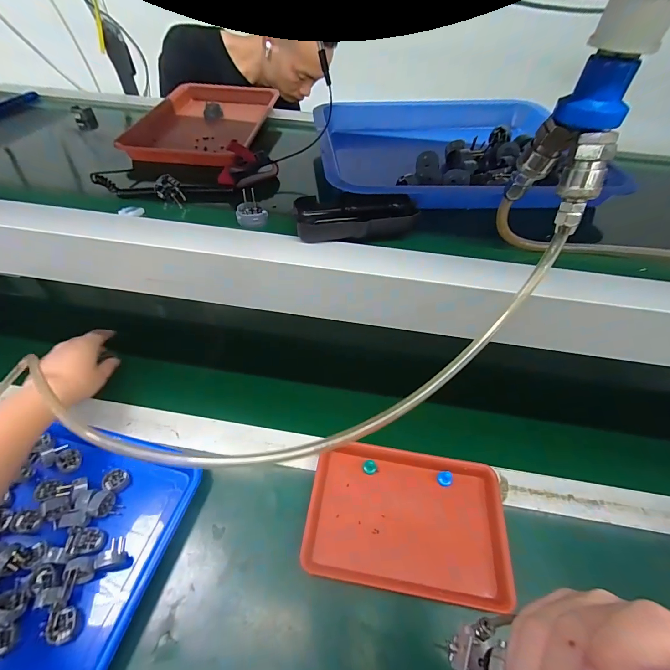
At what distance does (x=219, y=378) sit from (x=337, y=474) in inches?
10.38

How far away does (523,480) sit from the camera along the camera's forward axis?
0.457 m

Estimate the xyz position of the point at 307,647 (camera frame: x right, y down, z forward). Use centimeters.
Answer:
(-3.0, 34.2, 36.5)

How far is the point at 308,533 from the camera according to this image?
0.396 metres

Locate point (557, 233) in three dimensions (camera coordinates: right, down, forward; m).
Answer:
(0.147, -0.067, 0.220)

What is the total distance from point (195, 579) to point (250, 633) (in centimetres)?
8.3

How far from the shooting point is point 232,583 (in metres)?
0.383

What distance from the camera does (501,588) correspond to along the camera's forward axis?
0.373 meters

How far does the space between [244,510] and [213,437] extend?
11.4 cm

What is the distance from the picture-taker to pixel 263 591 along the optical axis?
0.385m

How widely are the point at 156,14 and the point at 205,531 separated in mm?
1277

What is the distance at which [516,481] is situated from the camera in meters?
0.457

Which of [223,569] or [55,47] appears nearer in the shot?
[223,569]

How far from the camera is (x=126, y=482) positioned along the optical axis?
0.435 m

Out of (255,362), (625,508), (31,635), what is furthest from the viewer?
(255,362)

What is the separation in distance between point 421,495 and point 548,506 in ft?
0.553

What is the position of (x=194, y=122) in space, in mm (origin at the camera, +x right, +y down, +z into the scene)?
(-207, -315, 493)

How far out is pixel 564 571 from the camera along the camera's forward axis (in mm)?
498

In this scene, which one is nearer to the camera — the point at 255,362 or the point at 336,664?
the point at 336,664

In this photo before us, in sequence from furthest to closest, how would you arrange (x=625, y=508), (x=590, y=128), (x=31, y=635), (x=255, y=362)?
(x=255, y=362)
(x=625, y=508)
(x=31, y=635)
(x=590, y=128)

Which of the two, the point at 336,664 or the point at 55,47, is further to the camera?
the point at 55,47

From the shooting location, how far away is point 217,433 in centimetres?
49.0

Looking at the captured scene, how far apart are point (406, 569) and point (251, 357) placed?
599 millimetres
